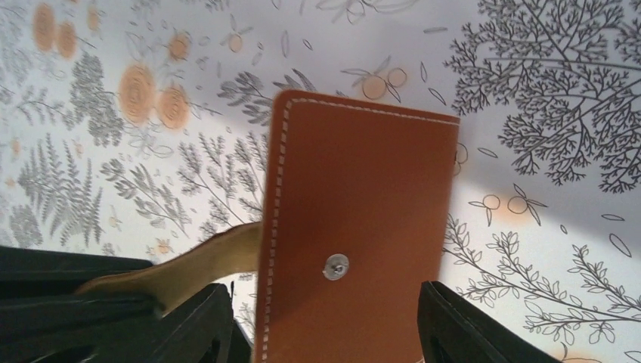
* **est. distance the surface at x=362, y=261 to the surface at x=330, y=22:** 11 cm
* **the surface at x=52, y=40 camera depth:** 28 cm
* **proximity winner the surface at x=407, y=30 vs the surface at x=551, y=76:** The surface at x=551, y=76
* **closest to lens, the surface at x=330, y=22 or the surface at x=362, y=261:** The surface at x=362, y=261
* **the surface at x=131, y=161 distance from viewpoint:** 24 cm
